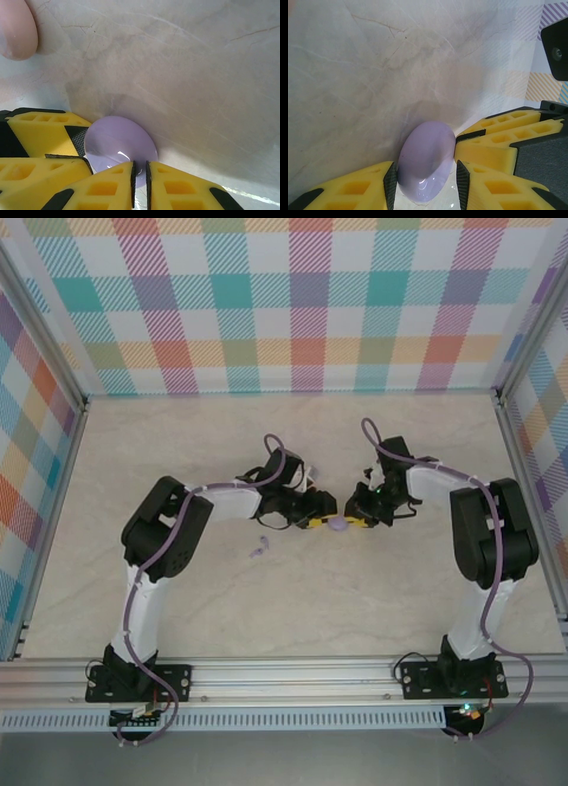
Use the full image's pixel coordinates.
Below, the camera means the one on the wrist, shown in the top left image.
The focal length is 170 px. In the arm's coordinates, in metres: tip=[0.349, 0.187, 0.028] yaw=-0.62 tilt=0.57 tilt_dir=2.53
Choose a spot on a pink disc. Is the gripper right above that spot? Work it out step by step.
Pink disc: at (15, 26)
Where the gripper would land: (142, 168)
Offset right in the image ≈ -0.089 m
Offset up in the image ≈ 0.072 m
Image right, in the arm's axes = (cos(yaw), sin(yaw)) = (cos(-0.62), sin(-0.62)) = (0.814, -0.581)
Image up, in the arm's axes = (-sin(yaw), cos(yaw)) = (0.581, 0.814)
Move = offset right × image right + offset up × image up = -0.089 × (0.814, -0.581) + 0.072 × (0.581, 0.814) = (-0.031, 0.110) m
New position = tip + move = (0.349, 0.187) + (-0.031, 0.110) = (0.318, 0.297) m
Distance to move = √((-0.031)² + 0.110²) = 0.114 m
Lined up (within 0.02 m)? 0.114 ≥ 0.02, so no
